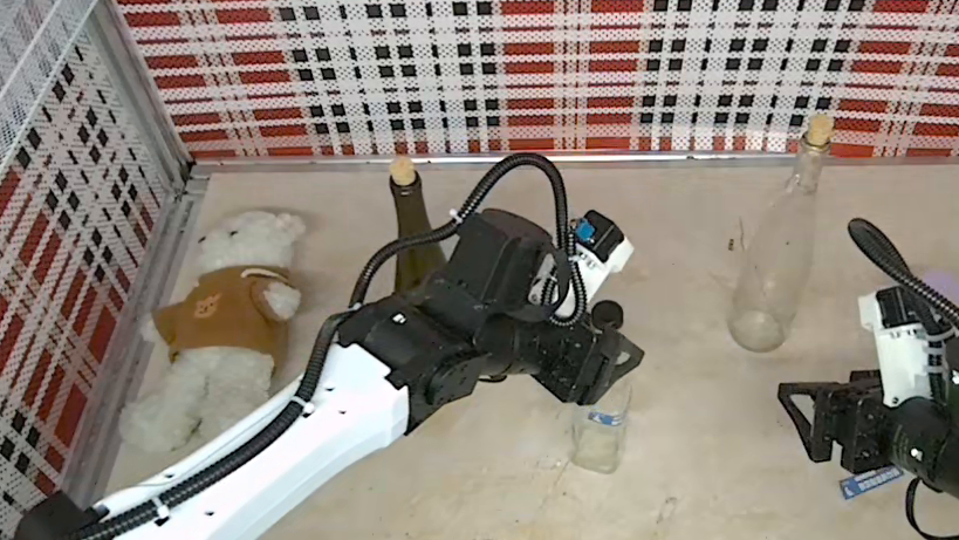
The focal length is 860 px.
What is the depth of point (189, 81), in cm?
116.0
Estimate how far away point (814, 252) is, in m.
0.924
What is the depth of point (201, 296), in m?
0.996
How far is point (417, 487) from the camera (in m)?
0.921
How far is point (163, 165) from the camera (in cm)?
123.2
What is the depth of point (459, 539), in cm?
89.3
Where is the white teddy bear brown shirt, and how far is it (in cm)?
(221, 340), 97.2 cm
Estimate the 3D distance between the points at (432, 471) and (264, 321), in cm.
25.4
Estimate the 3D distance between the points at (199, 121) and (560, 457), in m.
0.713
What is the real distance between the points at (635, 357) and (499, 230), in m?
0.212
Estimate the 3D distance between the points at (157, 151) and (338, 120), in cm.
25.3
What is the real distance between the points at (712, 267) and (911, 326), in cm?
46.8
